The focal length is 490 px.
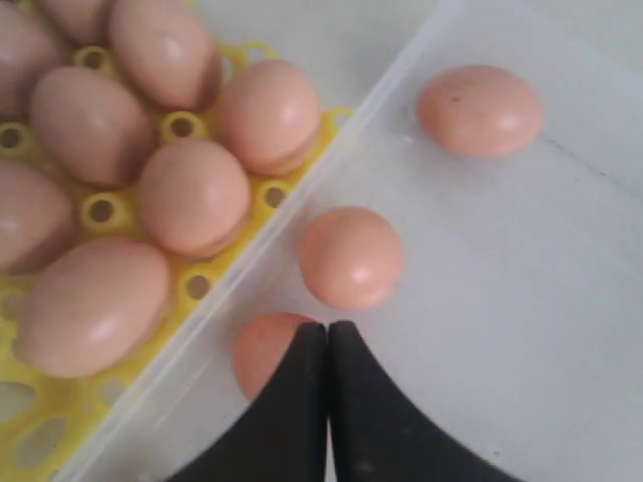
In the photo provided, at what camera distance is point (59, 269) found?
0.172m

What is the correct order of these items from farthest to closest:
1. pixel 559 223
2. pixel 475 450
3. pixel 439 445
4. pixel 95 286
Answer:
pixel 559 223
pixel 475 450
pixel 95 286
pixel 439 445

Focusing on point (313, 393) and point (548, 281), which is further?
point (548, 281)

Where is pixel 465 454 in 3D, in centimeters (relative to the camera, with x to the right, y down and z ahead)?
(1.9, 3.1, 6.6)

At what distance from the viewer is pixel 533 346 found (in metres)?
0.237

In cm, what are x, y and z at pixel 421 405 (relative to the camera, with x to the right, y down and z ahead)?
(4.6, 8.4, 22.7)

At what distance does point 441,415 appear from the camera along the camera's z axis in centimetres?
22.7

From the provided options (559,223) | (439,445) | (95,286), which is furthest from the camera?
(559,223)

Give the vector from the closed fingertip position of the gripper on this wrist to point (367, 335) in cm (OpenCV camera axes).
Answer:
(2.1, 2.1, 11.4)

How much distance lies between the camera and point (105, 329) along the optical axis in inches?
6.62

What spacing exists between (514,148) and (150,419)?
0.664ft

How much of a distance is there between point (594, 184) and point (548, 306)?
0.072m

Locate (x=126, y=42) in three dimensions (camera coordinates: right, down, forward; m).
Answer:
(-0.077, -0.071, 0.200)

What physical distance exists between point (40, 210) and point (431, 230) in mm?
172

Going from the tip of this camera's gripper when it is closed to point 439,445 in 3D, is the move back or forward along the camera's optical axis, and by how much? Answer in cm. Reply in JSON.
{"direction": "back", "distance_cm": 5.2}

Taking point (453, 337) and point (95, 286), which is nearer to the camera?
point (95, 286)

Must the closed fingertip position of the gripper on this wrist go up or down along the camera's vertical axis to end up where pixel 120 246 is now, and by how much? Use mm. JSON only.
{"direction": "up", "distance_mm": 24}

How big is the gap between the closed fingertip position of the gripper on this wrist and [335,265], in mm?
83

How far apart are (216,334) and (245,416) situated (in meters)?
0.155

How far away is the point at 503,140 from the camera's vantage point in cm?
22.5

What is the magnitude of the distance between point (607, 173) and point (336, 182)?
0.144 m

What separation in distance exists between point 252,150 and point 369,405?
13.7 centimetres

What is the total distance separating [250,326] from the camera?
0.662ft

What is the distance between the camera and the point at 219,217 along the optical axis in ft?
0.590

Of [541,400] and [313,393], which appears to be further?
[541,400]

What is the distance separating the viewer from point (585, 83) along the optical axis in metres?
0.279

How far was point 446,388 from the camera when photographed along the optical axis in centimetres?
23.0
